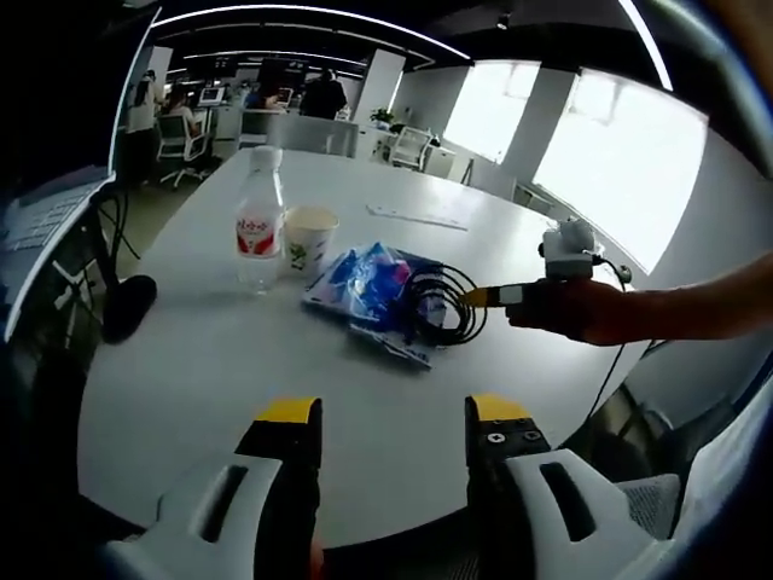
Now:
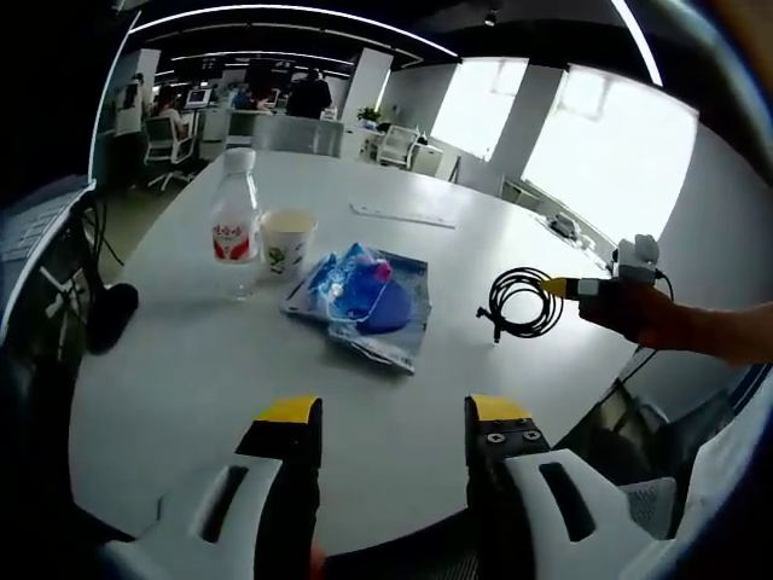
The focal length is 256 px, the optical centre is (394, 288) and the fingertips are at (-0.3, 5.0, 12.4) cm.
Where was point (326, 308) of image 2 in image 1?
[350, 301]
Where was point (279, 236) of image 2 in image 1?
[301, 233]
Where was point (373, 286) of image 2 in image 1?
[393, 286]
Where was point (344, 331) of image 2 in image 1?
[365, 326]
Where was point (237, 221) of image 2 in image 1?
[262, 217]
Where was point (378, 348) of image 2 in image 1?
[396, 343]
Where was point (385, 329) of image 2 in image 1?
[403, 326]
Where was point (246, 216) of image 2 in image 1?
[271, 213]
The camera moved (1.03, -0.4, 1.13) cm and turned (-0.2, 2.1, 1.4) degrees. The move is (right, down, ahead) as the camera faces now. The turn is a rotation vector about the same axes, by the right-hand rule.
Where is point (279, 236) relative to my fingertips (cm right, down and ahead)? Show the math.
In image 1: (301, 233)
Lens distortion: too large to triangulate
Estimated depth ≈ 27.1 cm
Right of the camera ≈ -13.3 cm
Down from the camera ≈ -6.0 cm
Offset = (right, down, depth) - fingertips = (-13.3, -6.0, 27.1) - (-0.3, 5.0, 12.4) = (-13.0, -11.0, 14.7) cm
Between the fingers? no
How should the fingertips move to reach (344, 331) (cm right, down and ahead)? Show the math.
In image 1: (365, 326)
Lens distortion: small
With the camera's turn undone = (365, 326) rotated by (0.2, -2.1, -1.4) degrees = (356, 326)
Parallax in x = 356 - 344 = 12 px
Pixels from centre = 356 - 394 = -38 px
Depth = (focal length · move right - pixels from centre · move ahead) / parallax = (256 · 1.03 - (-38) · 1.13) / 12 = (263.68 - (-42.94)) / 12 = 306.62 / 12 = 25.6 cm
Right of the camera = (x - centre x) · depth / focal length = (344 - 394) · 25.6 / 256 = -5.0 cm
Down from the camera = (y - centre y) · depth / focal length = (331 - 288) · 25.6 / 256 = 4.3 cm
Offset = (right, down, depth) - fingertips = (-5.0, 4.3, 25.6) - (-0.3, 5.0, 12.4) = (-4.7, -0.7, 13.2) cm
Between the fingers? no
